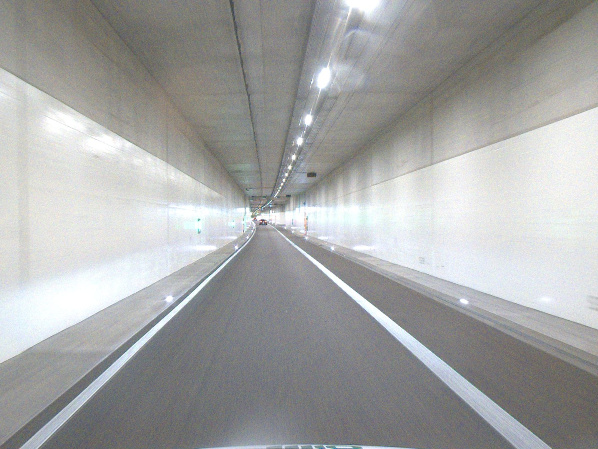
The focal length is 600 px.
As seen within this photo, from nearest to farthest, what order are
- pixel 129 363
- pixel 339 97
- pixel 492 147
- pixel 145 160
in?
pixel 129 363
pixel 492 147
pixel 145 160
pixel 339 97

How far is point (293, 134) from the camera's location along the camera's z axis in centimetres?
2379

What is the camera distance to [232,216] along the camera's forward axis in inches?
1841

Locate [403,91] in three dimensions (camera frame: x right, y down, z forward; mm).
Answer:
(2926, -3532, 16959)

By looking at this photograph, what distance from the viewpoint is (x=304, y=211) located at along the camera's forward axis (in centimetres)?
7183

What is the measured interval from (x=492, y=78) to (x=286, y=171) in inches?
1198

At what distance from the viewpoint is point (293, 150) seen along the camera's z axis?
3055 cm

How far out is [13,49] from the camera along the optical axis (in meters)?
6.64

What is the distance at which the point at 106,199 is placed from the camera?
1040 cm

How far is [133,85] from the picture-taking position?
498 inches

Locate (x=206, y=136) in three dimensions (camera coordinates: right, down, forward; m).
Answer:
(-3.82, -3.46, 24.76)

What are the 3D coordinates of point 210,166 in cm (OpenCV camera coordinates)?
(-436, -272, 2972)

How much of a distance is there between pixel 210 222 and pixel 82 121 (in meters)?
19.9

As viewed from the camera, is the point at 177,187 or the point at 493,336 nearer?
the point at 493,336

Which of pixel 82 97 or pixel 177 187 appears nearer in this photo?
pixel 82 97

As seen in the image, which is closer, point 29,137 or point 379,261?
point 29,137

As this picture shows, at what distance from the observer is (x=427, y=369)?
671 centimetres

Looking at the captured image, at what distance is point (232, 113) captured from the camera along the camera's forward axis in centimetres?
1986

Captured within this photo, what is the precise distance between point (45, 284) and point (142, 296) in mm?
4746

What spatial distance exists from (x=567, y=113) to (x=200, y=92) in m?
9.98

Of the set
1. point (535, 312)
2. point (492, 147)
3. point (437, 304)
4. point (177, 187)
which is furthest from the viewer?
point (177, 187)

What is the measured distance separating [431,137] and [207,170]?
13074 millimetres

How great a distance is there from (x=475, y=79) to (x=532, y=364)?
27.4ft
